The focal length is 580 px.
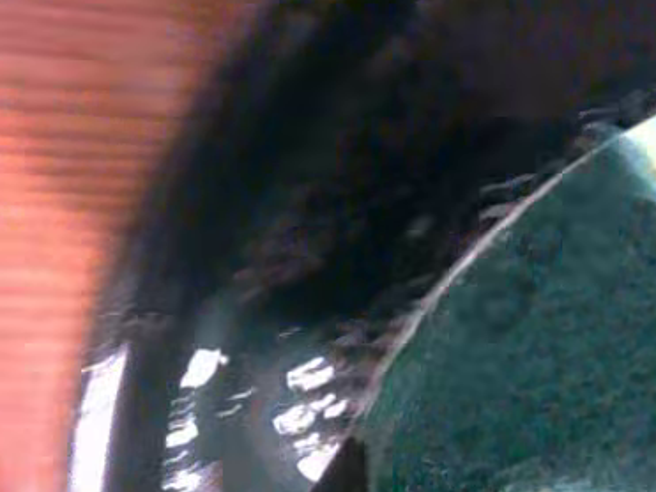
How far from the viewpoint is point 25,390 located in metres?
0.126

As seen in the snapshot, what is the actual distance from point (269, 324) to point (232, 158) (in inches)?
1.32

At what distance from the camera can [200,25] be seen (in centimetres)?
10.3

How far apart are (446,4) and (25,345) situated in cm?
10.6

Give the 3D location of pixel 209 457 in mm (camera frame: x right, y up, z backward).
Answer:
(-25, -45, -123)

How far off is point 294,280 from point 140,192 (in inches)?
1.30

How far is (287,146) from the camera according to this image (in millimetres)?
111

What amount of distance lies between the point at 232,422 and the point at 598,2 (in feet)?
0.356

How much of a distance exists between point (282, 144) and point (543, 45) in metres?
0.052

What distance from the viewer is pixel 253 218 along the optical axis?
11.4cm

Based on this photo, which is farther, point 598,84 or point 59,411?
point 59,411

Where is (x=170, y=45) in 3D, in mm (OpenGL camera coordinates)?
(-27, 35, -105)

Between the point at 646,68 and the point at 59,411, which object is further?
the point at 59,411

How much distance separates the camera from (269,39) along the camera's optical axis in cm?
10.5

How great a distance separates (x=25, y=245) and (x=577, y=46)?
0.363 feet

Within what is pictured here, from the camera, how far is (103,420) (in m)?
0.126

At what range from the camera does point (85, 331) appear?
121 mm

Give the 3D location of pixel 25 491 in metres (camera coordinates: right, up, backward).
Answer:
(-0.067, -0.055, -0.134)

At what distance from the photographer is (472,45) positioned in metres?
0.104

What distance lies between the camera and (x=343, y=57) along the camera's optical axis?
10.6cm
